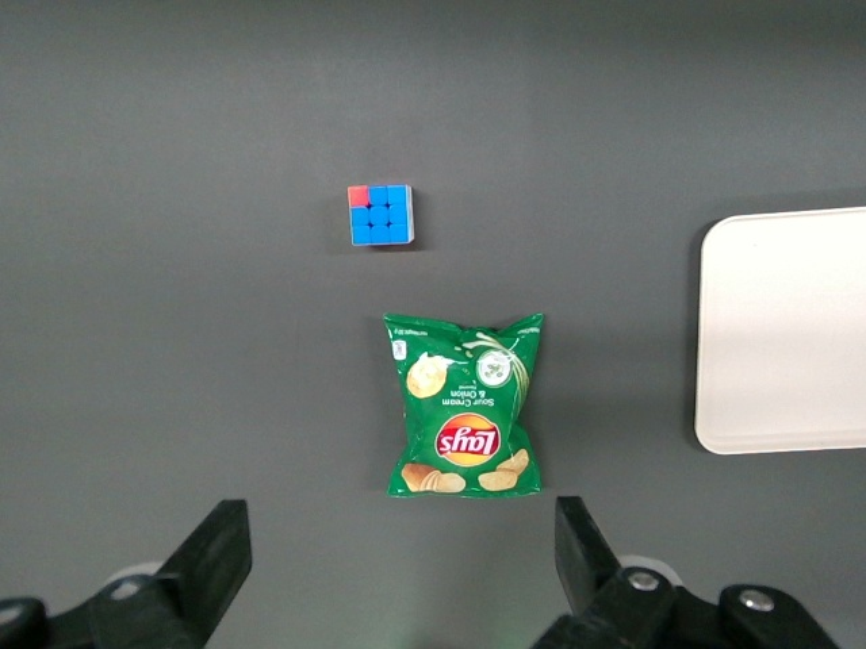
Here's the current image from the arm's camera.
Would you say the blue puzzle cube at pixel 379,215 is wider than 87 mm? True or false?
False
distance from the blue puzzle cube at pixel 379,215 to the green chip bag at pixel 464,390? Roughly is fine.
~192 mm
